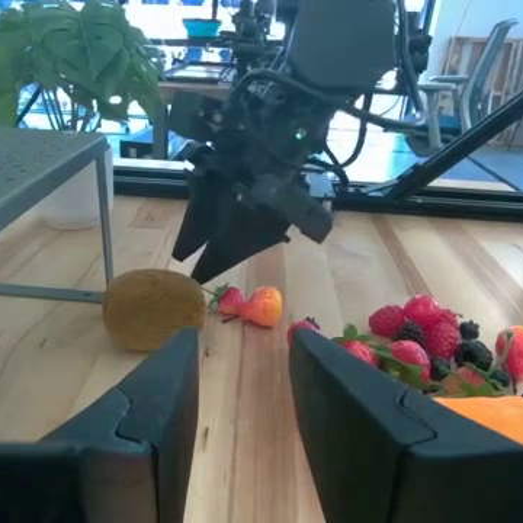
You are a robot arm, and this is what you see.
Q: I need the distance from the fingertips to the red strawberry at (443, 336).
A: Approximately 27.2 centimetres.
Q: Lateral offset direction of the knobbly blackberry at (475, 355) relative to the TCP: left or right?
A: Right.
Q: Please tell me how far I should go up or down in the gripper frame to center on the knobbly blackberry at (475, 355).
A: Down 11.0 centimetres.
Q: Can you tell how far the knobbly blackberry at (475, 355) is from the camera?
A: Approximately 31.6 centimetres.
